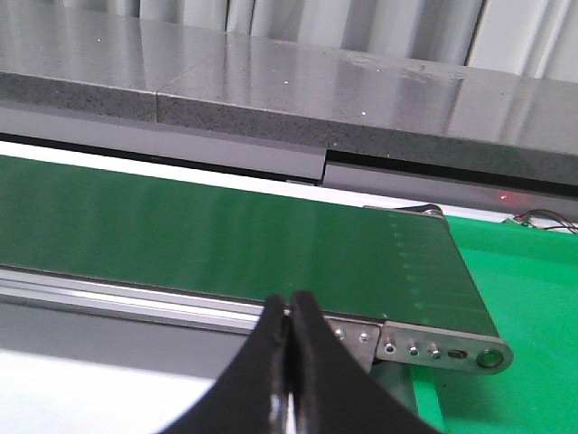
How far should the end effector advance along its axis to be level with the green conveyor belt at column 227, row 239 in cm? Round it. 21 cm.
What direction, left or right, puts the gripper in line with the green conveyor belt at column 227, row 239? Left.
